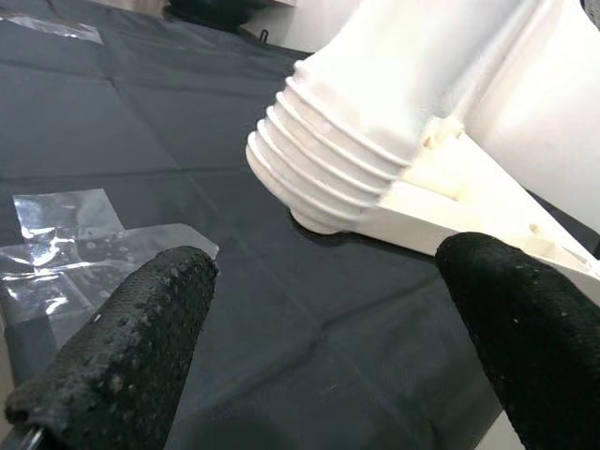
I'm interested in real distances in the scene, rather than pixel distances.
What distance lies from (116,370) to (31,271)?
0.632 ft

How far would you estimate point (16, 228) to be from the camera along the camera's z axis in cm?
22.6

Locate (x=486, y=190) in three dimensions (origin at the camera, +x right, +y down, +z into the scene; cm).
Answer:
(25.1, -4.4, 51.8)

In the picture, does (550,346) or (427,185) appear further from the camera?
(427,185)

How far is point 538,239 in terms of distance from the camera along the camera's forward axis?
0.41 metres

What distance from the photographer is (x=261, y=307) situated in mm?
241

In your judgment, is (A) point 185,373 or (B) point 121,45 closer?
(A) point 185,373

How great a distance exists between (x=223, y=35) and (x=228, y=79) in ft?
0.96

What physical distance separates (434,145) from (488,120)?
0.932ft

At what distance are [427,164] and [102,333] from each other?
1.826 ft

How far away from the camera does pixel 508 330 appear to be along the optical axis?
0.242ft

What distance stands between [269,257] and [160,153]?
5.78 inches

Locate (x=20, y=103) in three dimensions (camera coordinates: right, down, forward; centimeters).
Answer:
(-24.0, -10.2, 32.4)

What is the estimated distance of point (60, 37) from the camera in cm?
46.9

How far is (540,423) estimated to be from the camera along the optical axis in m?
0.07

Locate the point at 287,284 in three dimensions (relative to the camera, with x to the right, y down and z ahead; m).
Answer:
(-0.010, 0.043, 0.266)

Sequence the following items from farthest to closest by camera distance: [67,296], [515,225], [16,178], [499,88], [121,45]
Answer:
[499,88] → [121,45] → [515,225] → [16,178] → [67,296]

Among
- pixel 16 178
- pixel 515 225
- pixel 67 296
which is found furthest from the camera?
pixel 515 225

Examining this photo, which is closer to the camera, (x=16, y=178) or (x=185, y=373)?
(x=185, y=373)

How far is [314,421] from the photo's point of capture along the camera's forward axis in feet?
0.63

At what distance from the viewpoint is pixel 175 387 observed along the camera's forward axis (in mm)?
73

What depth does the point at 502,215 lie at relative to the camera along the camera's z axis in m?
0.48

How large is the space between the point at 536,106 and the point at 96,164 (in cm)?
83.1
